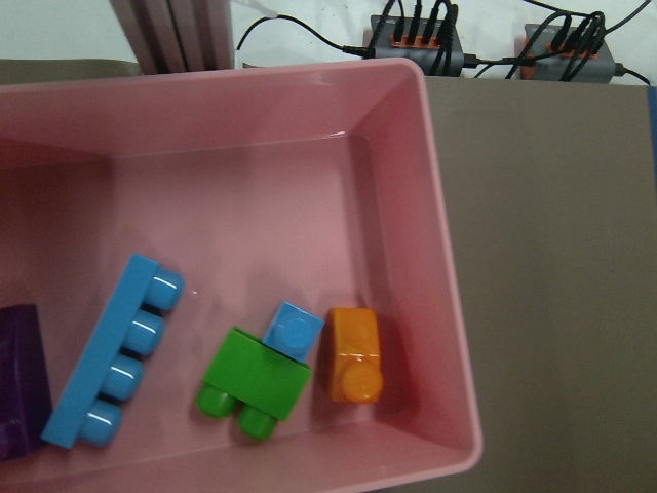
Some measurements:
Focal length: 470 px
the spot at 90,96/the spot at 519,385 farther from lens: the spot at 519,385
Distance (the spot at 372,323, the spot at 62,143): 245 mm
the spot at 90,96 to the spot at 519,385 dist: 362 mm
distance camera to the spot at 62,143: 319 mm
the spot at 372,323 depth value: 337 mm
depth to the spot at 608,463: 377 mm
